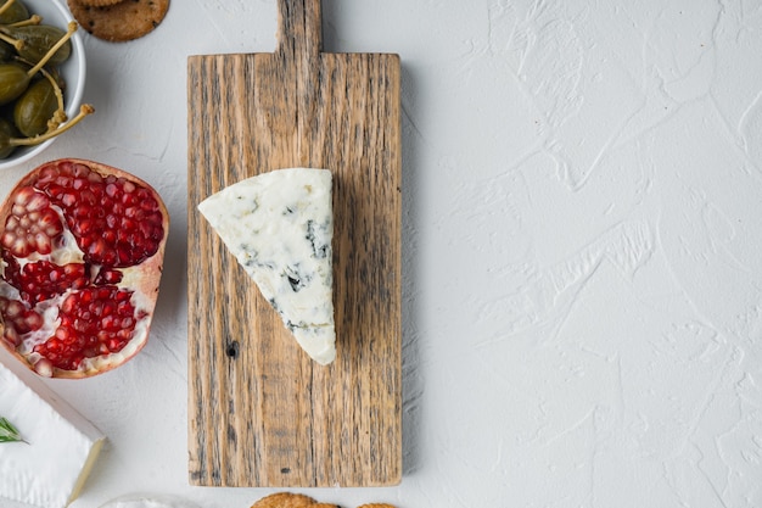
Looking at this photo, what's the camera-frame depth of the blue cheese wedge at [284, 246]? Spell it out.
fifty-six centimetres
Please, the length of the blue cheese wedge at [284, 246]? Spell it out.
nine centimetres
